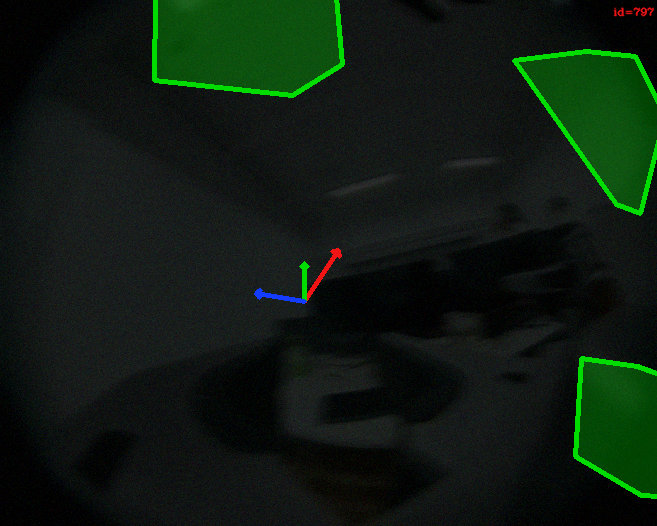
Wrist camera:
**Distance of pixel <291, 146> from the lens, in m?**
2.2

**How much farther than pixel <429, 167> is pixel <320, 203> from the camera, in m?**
1.1

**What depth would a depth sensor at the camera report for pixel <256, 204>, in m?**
2.6

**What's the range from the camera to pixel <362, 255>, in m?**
3.8

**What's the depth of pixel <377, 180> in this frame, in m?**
2.4

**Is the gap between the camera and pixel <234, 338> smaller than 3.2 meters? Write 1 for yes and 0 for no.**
1

